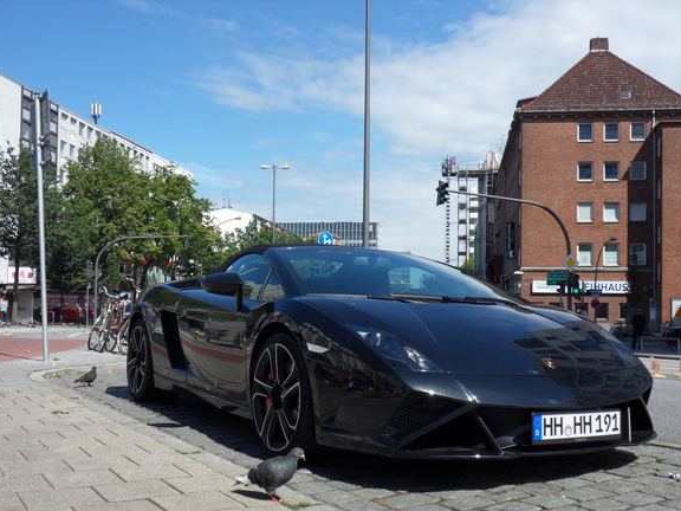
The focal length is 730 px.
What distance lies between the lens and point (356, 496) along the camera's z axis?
3445mm

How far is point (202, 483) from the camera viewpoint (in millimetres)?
3535

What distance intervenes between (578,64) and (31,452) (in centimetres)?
5318

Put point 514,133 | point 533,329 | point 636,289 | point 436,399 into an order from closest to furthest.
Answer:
point 436,399 → point 533,329 → point 636,289 → point 514,133

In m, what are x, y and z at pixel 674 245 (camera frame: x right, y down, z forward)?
(20.83, -0.63, 45.33)

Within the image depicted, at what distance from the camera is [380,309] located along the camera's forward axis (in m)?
4.01

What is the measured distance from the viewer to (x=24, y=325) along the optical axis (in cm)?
3865

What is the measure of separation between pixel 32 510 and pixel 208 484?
784 mm

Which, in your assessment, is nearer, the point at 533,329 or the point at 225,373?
the point at 533,329

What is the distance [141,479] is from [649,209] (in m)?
48.9

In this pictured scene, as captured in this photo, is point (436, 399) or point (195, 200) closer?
point (436, 399)

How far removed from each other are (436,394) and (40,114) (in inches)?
407

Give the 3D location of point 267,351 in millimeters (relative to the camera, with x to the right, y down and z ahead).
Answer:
(-430, 570, 4335)

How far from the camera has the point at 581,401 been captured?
3.54m

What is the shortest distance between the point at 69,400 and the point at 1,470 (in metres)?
2.91

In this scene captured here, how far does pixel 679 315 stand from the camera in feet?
142

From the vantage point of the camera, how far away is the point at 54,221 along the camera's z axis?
40.7 meters

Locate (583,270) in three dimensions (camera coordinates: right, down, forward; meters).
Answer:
(15.79, 0.96, 47.34)

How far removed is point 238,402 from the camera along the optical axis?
4.72 metres

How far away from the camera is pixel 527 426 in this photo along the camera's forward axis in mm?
3431

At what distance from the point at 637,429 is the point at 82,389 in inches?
244

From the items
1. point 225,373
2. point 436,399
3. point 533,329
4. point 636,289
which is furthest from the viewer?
point 636,289
